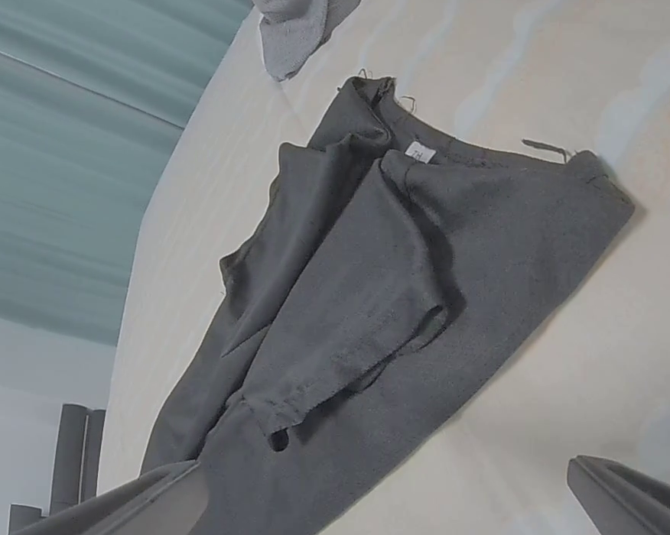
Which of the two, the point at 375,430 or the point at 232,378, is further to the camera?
the point at 232,378

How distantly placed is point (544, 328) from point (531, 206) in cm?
4.3

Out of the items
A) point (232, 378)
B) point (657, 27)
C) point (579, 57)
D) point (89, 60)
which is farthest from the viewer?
point (89, 60)

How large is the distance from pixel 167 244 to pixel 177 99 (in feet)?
3.870

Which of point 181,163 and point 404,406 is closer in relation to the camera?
point 404,406

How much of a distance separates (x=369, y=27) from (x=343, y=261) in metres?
0.225

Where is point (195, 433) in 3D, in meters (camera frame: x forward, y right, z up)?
(0.310, -0.119, -0.138)

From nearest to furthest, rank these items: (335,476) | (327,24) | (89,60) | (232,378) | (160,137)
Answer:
1. (335,476)
2. (232,378)
3. (327,24)
4. (89,60)
5. (160,137)

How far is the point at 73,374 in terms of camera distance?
7.621ft

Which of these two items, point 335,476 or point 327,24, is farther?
point 327,24

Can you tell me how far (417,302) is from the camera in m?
0.148

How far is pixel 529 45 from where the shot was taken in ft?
0.509

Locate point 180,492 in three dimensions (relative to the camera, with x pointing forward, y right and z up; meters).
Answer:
(0.081, -0.037, -0.051)

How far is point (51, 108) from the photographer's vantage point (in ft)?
4.950

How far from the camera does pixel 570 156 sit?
0.410 feet

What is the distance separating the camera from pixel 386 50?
0.265 meters

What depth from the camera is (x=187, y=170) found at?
33.22 inches

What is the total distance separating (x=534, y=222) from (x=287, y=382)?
0.476ft

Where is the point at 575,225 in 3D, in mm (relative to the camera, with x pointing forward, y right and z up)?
(112, 76, 14)

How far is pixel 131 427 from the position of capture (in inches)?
23.51

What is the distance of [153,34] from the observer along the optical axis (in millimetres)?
1411

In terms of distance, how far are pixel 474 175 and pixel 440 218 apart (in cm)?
2.3

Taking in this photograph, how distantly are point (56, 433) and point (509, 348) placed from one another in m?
2.740
